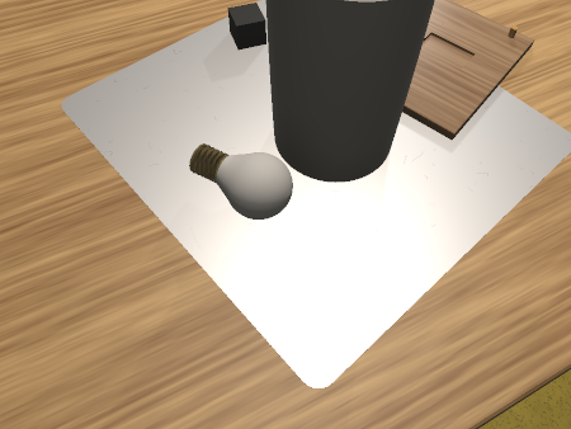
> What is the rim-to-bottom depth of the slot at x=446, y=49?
0.3 cm
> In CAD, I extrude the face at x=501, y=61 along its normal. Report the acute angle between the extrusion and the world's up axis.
0 degrees
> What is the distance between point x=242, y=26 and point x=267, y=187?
21.2 cm
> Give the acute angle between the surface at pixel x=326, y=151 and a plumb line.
2 degrees
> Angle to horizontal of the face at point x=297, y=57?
89 degrees
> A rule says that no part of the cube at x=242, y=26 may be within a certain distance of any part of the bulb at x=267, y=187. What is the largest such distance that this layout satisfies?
15.3 cm
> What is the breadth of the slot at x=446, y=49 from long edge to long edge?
2.9 cm
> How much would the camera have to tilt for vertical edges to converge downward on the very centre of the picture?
33 degrees
